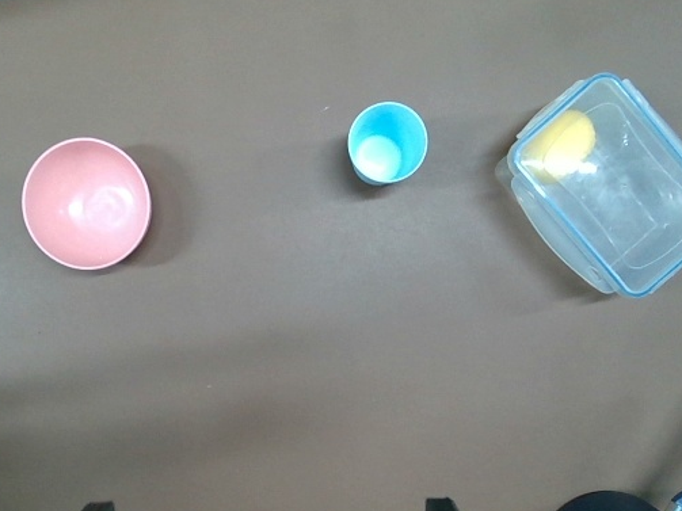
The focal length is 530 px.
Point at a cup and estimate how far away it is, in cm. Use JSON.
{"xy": [388, 140], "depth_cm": 56.8}
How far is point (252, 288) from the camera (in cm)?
59.4
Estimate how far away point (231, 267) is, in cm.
59.2
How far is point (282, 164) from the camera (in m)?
0.582
